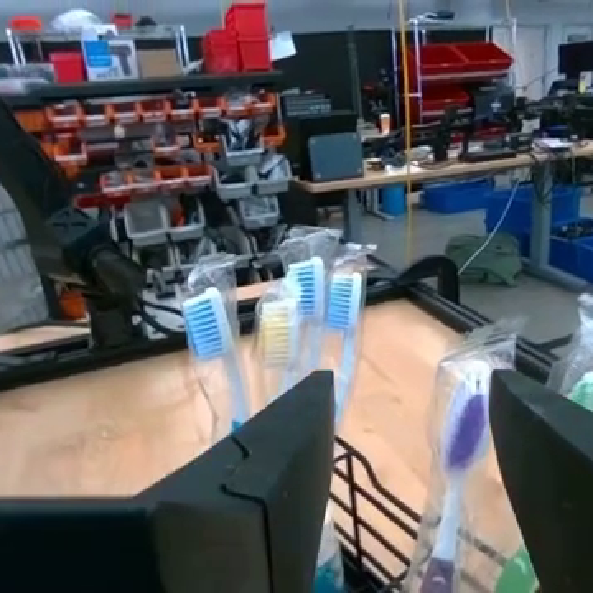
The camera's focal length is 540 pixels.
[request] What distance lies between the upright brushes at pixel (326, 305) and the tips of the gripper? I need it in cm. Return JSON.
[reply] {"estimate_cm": 14.7}
